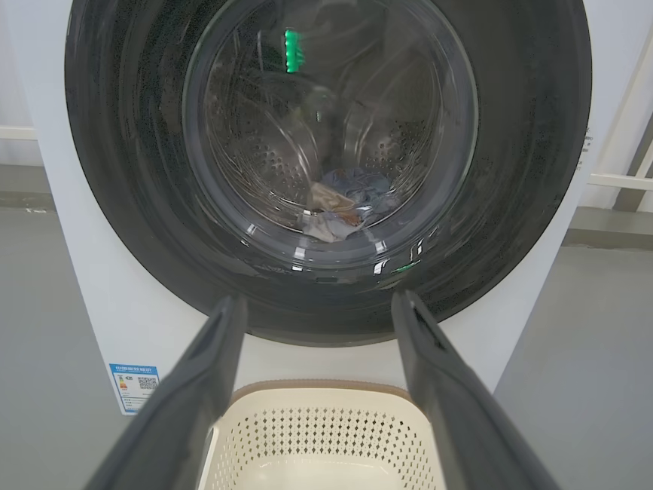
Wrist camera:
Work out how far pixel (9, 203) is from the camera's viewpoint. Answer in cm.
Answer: 108.7
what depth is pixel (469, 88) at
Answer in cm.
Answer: 34.6
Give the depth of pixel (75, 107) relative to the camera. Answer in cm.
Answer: 32.1
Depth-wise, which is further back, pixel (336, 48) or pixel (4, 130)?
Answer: pixel (4, 130)
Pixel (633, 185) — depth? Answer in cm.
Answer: 131.0
